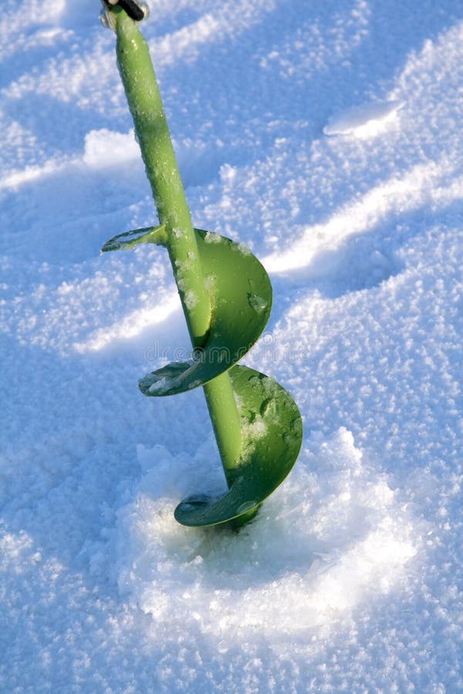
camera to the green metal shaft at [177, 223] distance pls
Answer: 1.14m
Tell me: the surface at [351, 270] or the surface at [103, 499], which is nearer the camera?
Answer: the surface at [103, 499]
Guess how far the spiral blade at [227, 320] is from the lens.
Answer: 1.21m
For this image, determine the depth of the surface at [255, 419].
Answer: 1.33m
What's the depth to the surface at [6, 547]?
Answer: 1.36m
